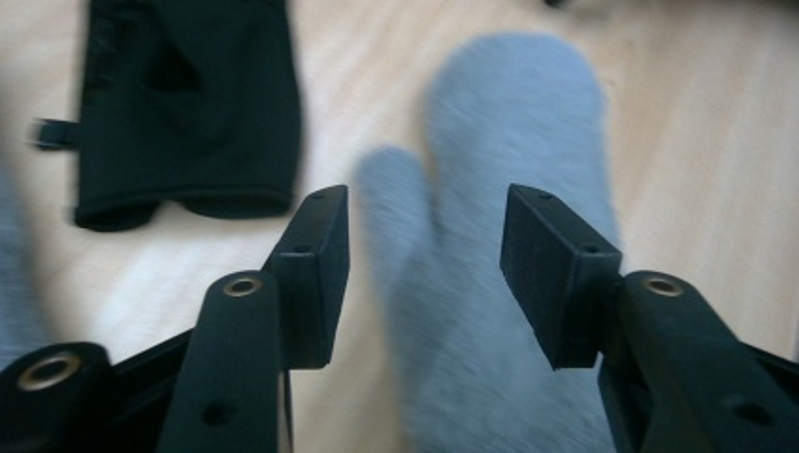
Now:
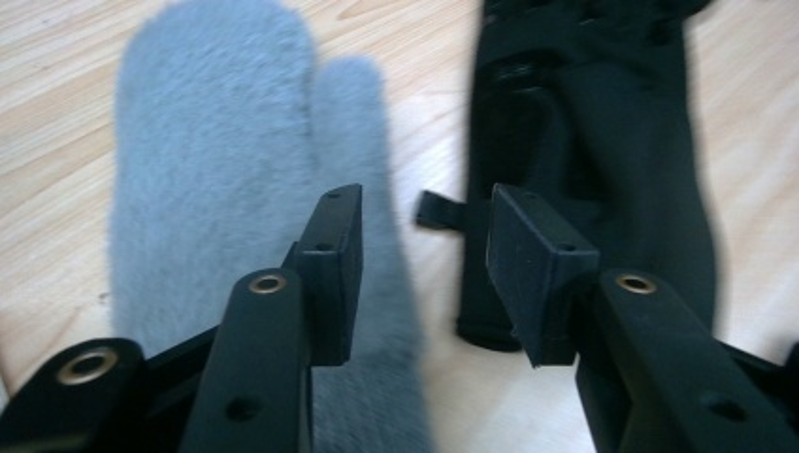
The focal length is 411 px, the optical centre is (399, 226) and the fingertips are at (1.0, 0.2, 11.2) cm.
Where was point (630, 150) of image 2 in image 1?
[216, 43]
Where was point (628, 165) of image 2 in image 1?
[215, 55]
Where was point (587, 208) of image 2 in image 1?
[179, 97]
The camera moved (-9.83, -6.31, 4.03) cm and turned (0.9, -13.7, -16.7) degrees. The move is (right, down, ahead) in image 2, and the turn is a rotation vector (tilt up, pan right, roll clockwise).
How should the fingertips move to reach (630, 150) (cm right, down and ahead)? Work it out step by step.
Same point in image 1: (216, 43)
Lens distortion: small
Corrected for the turn = (216, 43) rotated by (-0.9, 13.7, 16.7) degrees = (378, 33)
Parallax in x = 378 - 630 = -252 px
Pixels from centre = 378 - 399 = -21 px
Depth = (focal length × move right - pixels from centre × move ahead) / parallax = (411 × (-9.83) - (-21) × 4.03) / (-252) = (-4040.13 - (-84.63)) / (-252) = -3955.5 / (-252) = 15.7 cm
Right of the camera = (x - centre x) × depth / focal length = (630 - 399) × 15.7 / 411 = 8.8 cm
Down from the camera = (y - centre y) × depth / focal length = (150 - 226) × 15.7 / 411 = -2.9 cm
Offset = (right, down, depth) - fingertips = (8.8, -2.9, 15.7) - (1.0, 0.2, 11.2) = (7.8, -3.1, 4.5) cm
Is that point where the fingertips would close? no
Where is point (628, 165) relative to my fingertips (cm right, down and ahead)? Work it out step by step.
Same point in image 1: (215, 55)
Lens distortion: small
Corrected for the turn = (215, 55) rotated by (-0.9, 13.7, 16.7) degrees = (374, 43)
Parallax in x = 374 - 628 = -254 px
Pixels from centre = 374 - 399 = -25 px
Depth = (focal length × move right - pixels from centre × move ahead) / parallax = (411 × (-9.83) - (-25) × 4.03) / (-254) = (-4040.13 - (-100.75)) / (-254) = -3939.38 / (-254) = 15.5 cm
Right of the camera = (x - centre x) × depth / focal length = (628 - 399) × 15.5 / 411 = 8.6 cm
Down from the camera = (y - centre y) × depth / focal length = (165 - 226) × 15.5 / 411 = -2.3 cm
Offset = (right, down, depth) - fingertips = (8.6, -2.3, 15.5) - (1.0, 0.2, 11.2) = (7.6, -2.5, 4.3) cm
Is that point where the fingertips would close? no
